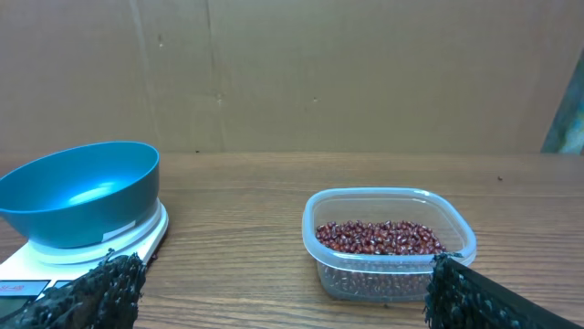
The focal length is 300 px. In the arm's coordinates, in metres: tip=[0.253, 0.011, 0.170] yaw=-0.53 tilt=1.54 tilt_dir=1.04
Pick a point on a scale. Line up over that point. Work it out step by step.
Scale: pixel (41, 268)
Spot straight below the gripper: below the picture
Gap right in the picture ≈ -0.269 m
Gap up in the picture ≈ 0.160 m
Picture right, in the arm's axes = (cos(yaw), sin(yaw)) = (cos(-0.53), sin(-0.53)) = (0.863, -0.506)
Picture up, in the arm's axes = (-sin(yaw), cos(yaw)) = (0.506, 0.863)
Move = gap right × picture right + gap up × picture up = -0.269 × (0.863, -0.506) + 0.160 × (0.506, 0.863) = (-0.151, 0.274) m
Goal = tip + move = (0.253, 0.011) + (-0.151, 0.274) = (0.102, 0.285) m
Length of the move = √((-0.151)² + 0.274²) = 0.313 m
Lined up before moving (within 0.02 m)? 0.313 ≥ 0.02, so no
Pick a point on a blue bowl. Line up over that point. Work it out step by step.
Blue bowl: pixel (53, 196)
Spot straight below the gripper: below the picture
Gap right in the picture ≈ -0.306 m
Gap up in the picture ≈ 0.248 m
Picture right, in the arm's axes = (cos(yaw), sin(yaw)) = (cos(-0.53), sin(-0.53)) = (0.863, -0.506)
Picture up, in the arm's axes = (-sin(yaw), cos(yaw)) = (0.506, 0.863)
Move = gap right × picture right + gap up × picture up = -0.306 × (0.863, -0.506) + 0.248 × (0.506, 0.863) = (-0.139, 0.369) m
Goal = tip + move = (0.253, 0.011) + (-0.139, 0.369) = (0.114, 0.380) m
Length of the move = √((-0.139)² + 0.369²) = 0.394 m
Lined up before moving (within 0.02 m)? 0.394 ≥ 0.02, so no
